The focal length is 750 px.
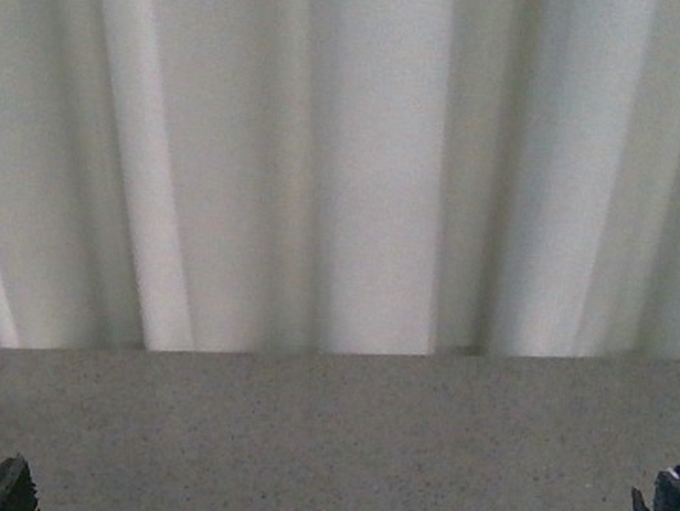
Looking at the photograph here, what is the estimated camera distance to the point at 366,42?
545mm

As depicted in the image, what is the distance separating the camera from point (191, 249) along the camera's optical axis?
1.956ft

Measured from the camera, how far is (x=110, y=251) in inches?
25.16

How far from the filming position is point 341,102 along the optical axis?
1.866ft

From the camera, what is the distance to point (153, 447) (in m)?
0.52

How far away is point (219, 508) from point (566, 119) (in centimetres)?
37.5

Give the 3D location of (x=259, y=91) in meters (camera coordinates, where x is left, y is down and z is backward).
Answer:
(0.061, -0.121, -0.564)

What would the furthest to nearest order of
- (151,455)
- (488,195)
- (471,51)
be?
(488,195) > (471,51) > (151,455)

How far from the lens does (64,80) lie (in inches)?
22.21

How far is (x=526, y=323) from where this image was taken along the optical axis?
0.66 metres

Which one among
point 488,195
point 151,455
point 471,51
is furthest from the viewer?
point 488,195

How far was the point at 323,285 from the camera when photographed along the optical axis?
65.3cm

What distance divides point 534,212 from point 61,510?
42.1cm

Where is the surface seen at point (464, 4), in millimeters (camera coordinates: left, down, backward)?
(-84, -170, -537)

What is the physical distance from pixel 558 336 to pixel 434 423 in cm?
16.2

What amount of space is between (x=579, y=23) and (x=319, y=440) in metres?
0.34

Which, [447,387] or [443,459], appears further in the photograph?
[447,387]

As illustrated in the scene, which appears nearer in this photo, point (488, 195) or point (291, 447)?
point (291, 447)

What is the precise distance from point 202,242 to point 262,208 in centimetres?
5.6

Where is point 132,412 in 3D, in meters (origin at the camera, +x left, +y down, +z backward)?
(0.159, 0.120, -0.559)

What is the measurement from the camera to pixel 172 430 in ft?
1.77

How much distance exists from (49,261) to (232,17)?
0.836ft

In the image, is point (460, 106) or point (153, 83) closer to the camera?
point (153, 83)
